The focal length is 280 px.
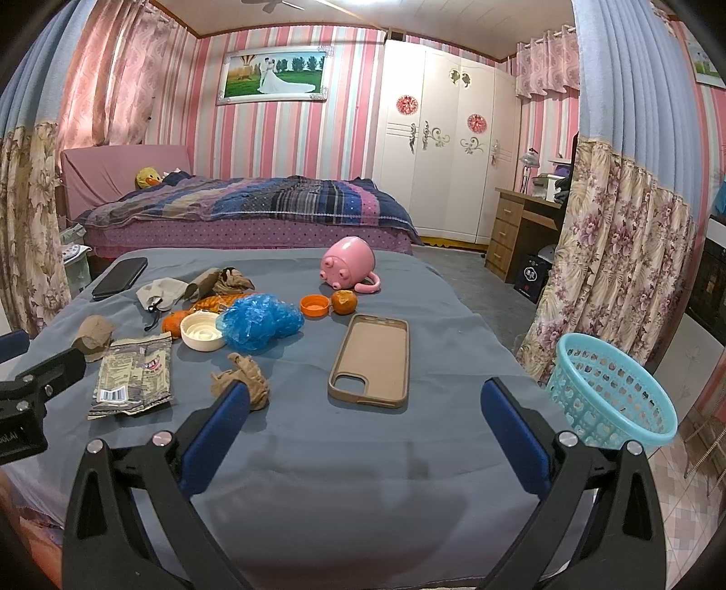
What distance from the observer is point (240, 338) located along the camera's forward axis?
10.22 inches

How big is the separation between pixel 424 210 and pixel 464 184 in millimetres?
534

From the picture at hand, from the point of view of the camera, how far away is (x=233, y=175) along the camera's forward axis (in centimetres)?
286.1

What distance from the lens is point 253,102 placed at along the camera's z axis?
2.489 meters

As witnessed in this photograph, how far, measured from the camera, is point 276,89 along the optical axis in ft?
8.000

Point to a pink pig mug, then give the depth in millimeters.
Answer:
(348, 265), 432 millimeters

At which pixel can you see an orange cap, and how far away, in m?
[314,304], 0.395 m

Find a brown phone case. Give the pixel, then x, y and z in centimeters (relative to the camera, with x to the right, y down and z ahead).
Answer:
(372, 359), at (1.0, 6.7, 30.0)

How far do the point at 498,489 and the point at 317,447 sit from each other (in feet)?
0.488

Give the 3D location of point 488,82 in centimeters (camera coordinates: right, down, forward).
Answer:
(133.5, -229.0, 209.2)

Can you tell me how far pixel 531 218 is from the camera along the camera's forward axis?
1747 millimetres

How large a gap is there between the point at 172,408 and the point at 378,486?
0.189m

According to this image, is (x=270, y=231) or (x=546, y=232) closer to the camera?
(x=270, y=231)

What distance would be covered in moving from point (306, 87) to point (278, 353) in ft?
10.959

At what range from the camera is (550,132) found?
1.923 meters

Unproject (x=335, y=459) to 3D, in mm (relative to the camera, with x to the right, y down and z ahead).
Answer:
(-21, 123, 187)

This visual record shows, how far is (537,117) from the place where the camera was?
2048 mm

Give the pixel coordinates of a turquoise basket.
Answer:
[610, 393]

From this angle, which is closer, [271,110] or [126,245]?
[126,245]

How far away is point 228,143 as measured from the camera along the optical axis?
267.7cm
